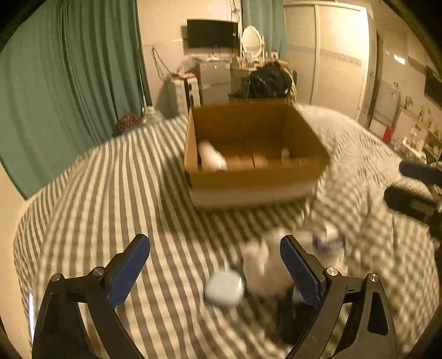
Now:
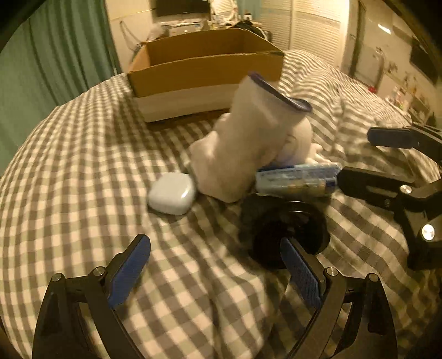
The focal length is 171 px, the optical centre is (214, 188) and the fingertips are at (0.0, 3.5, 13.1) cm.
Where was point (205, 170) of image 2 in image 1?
[255, 279]
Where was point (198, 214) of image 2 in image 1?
[244, 307]
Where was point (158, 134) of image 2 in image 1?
[206, 219]
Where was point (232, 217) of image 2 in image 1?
[269, 308]
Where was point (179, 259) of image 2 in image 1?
[233, 342]
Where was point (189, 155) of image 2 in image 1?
[238, 254]
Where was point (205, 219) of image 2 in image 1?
[249, 310]
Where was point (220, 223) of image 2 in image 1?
[261, 313]
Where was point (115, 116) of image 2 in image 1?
[162, 193]
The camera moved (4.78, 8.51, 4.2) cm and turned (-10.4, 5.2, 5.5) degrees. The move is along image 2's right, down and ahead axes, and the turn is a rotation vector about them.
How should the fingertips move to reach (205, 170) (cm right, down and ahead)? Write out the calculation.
Match in image 1: (255, 279)
Lens distortion: too large to triangulate
Depth ≈ 14.8 cm
Right of the camera = (x - centre x) · depth / focal length = (205 - 214) · 14.8 / 171 = -0.8 cm
Down from the camera = (y - centre y) · depth / focal length = (170 - 188) · 14.8 / 171 = -1.6 cm
Offset = (right, down, depth) - fingertips = (-0.8, -1.6, 14.8) - (0.0, 3.5, 13.1) = (-0.8, -5.1, 1.7) cm
Is that point where the fingertips would close? no
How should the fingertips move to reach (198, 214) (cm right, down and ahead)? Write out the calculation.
Match in image 1: (244, 307)
Lens distortion: too large to triangulate
Depth ≈ 15.3 cm
Right of the camera = (x - centre x) · depth / focal length = (198 - 214) · 15.3 / 171 = -1.4 cm
Down from the camera = (y - centre y) · depth / focal length = (214 - 188) · 15.3 / 171 = 2.3 cm
Offset = (right, down, depth) - fingertips = (-1.4, 2.3, 15.3) - (0.0, 3.5, 13.1) = (-1.4, -1.2, 2.2) cm
Is that point where the fingertips would close? no
